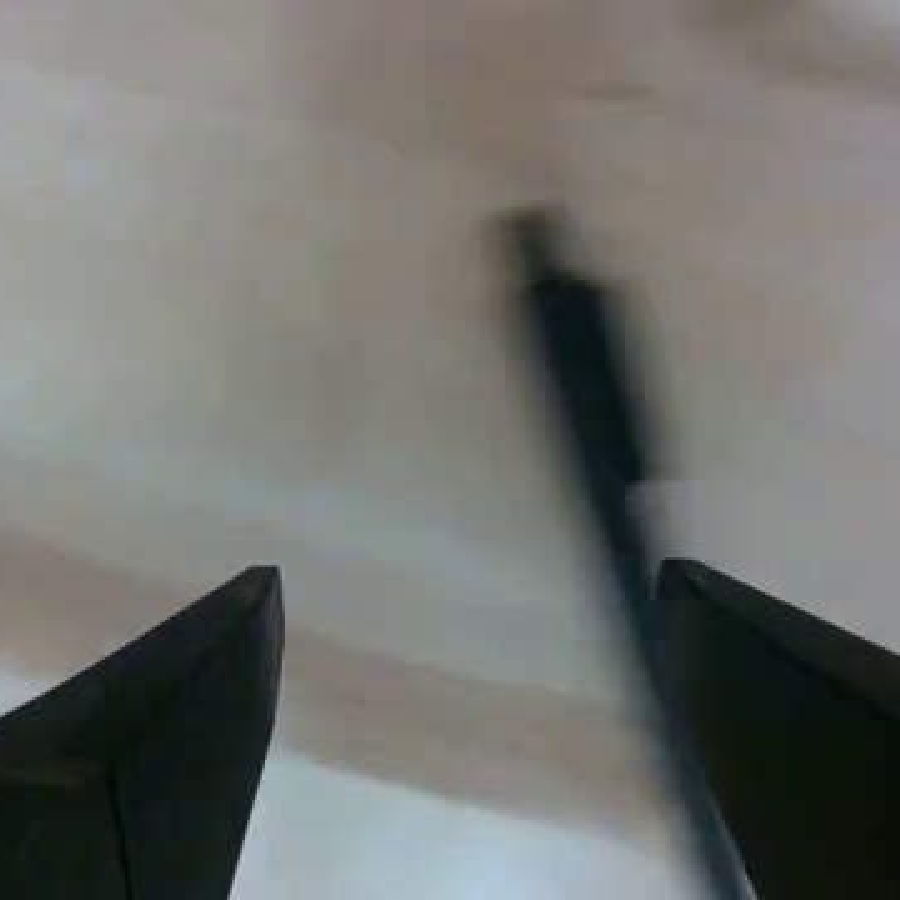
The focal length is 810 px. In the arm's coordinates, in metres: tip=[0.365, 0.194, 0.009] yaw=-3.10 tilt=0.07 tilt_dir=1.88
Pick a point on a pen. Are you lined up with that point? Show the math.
Pen: pixel (588, 428)
Going straight down, the gripper lands at: (458, 545)
Gap right in the picture ≈ 0.017 m
Gap up in the picture ≈ 0.021 m
Picture right, in the arm's axes = (cos(yaw), sin(yaw)) = (cos(-3.10), sin(-3.10)) = (-0.999, -0.042)
Picture up, in the arm's axes = (-sin(yaw), cos(yaw)) = (0.042, -0.999)
Move = gap right * picture right + gap up * picture up = 0.017 * (-0.999, -0.042) + 0.021 * (0.042, -0.999) = (-0.016, -0.022) m
New position = tip + move = (0.365, 0.194) + (-0.016, -0.022) = (0.349, 0.172) m
Length of the move = sqrt((-0.016)^2 + (-0.022)^2) = 0.027 m
Lined up (within 0.02 m)? 0.027 >= 0.02, so no
